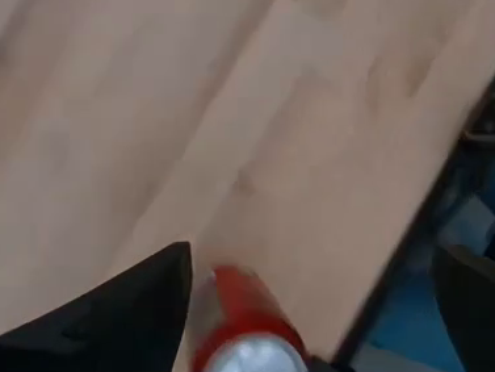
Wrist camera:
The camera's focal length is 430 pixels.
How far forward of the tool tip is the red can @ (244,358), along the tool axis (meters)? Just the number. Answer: 0.080
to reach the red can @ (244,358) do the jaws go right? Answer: nope
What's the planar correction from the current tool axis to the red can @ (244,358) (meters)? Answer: left: 0.030 / down: 0.101
